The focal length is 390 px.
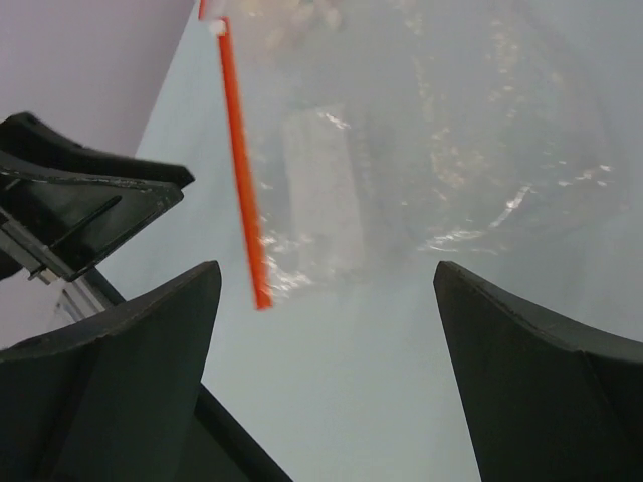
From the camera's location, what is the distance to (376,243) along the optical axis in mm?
371

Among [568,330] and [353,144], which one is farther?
[353,144]

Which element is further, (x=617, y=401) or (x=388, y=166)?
(x=388, y=166)

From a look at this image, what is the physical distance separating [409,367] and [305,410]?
11.6cm

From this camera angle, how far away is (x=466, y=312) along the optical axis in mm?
122

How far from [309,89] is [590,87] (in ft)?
0.95

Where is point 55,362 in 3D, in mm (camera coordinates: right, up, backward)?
(-47, -24, -63)

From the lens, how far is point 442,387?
30.0 cm

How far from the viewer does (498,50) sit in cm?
35.4

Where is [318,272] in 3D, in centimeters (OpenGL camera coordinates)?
(-1.5, -5.1, -40.3)

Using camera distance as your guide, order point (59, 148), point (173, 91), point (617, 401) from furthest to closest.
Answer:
point (173, 91) > point (59, 148) > point (617, 401)

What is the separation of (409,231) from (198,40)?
0.55 meters

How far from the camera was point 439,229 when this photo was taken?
34.0cm

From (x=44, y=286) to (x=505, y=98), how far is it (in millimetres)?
785

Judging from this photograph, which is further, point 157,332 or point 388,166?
point 388,166

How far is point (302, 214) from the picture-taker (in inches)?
16.99

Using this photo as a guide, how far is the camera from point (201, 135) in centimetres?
59.9

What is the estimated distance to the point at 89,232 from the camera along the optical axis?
240mm

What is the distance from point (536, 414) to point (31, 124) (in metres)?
0.33

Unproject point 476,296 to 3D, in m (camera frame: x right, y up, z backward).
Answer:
(0.042, -0.022, -0.115)

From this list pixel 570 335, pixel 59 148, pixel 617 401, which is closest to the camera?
pixel 617 401

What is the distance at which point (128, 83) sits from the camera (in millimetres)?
684

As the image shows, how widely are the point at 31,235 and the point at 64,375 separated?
21.0 cm
